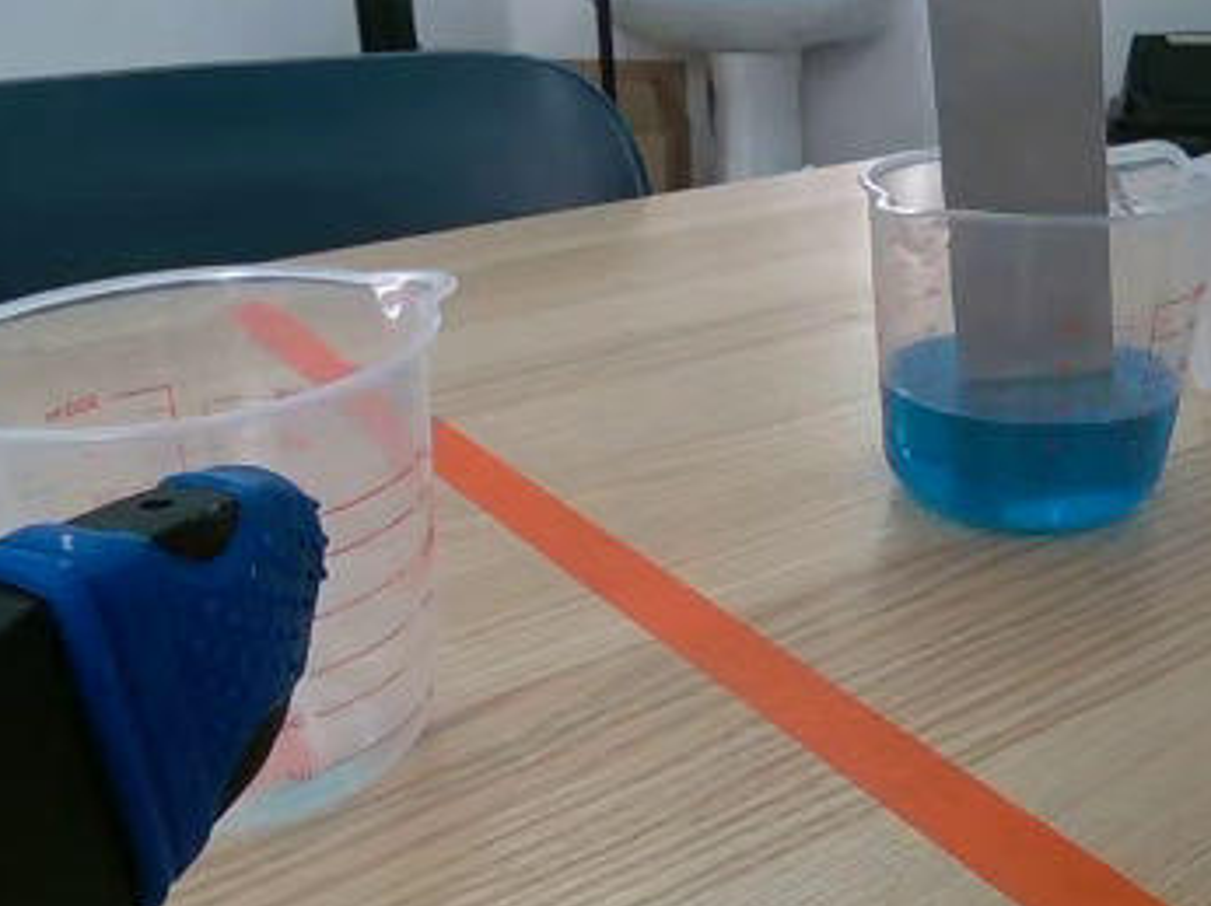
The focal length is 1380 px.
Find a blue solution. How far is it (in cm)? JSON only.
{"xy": [1041, 456], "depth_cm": 34.3}
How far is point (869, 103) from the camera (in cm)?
263.9
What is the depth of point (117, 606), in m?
0.085
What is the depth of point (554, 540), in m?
0.365
